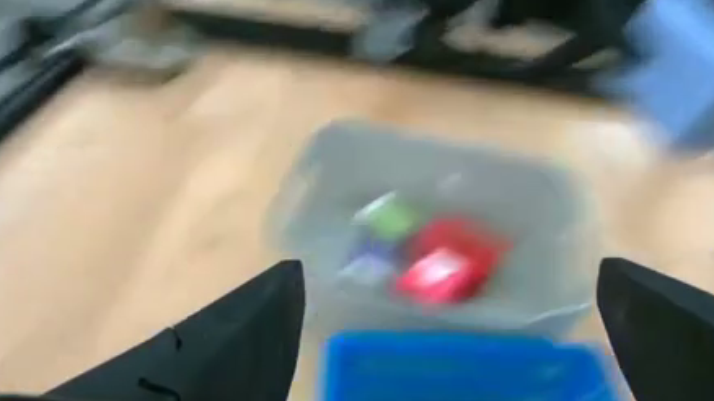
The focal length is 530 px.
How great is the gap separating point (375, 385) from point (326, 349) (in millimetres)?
42

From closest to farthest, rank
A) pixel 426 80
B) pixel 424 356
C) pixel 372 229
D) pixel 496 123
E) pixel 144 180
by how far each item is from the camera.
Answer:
pixel 424 356, pixel 372 229, pixel 144 180, pixel 496 123, pixel 426 80

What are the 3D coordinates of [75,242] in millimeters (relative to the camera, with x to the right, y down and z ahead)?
(-196, 29, 387)

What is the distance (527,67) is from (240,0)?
0.393 meters

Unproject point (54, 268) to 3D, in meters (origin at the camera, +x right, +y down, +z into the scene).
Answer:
(-0.200, 0.045, 0.368)

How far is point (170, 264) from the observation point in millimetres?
379

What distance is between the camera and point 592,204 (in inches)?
18.76

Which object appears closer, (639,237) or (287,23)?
(639,237)

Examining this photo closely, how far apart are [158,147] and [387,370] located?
0.988 ft

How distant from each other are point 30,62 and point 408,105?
0.389 metres

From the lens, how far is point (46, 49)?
0.556m

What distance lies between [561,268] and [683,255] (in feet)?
0.501

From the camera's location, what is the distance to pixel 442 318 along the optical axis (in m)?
0.291

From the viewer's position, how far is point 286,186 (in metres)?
0.456

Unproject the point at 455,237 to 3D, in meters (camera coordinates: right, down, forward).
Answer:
(0.073, 0.027, 0.383)

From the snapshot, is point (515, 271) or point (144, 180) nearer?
point (515, 271)

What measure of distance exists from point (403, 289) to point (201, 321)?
279mm

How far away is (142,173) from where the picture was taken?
450mm

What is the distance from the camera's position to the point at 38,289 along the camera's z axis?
1.162 ft

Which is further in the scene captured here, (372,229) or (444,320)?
(372,229)

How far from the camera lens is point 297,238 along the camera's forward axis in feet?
1.228

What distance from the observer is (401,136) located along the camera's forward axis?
0.382 metres

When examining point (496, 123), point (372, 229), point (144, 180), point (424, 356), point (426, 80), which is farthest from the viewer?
point (426, 80)
